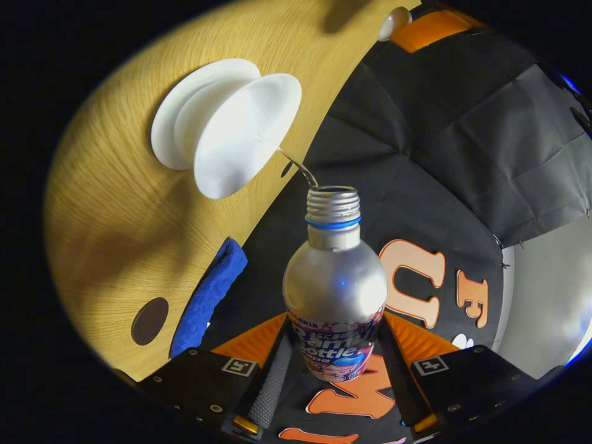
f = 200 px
In this image, is point [306, 319] over 6 centimeters away from the camera? True or false?
True.

Who's farther from the camera here, point [340, 307] or point [496, 208]?
Point [496, 208].

Is it point [217, 353] or point [268, 290] that's closer to the camera?
Point [217, 353].

Based on this photo, what's the distance between point [312, 151] and point [496, 208]?
About 93.7 centimeters.

In three-dimensional space, how far apart are point [402, 260] and point [340, 307]?
About 53.8 centimeters.

please estimate depth for point [312, 151]
About 71.0 centimeters.

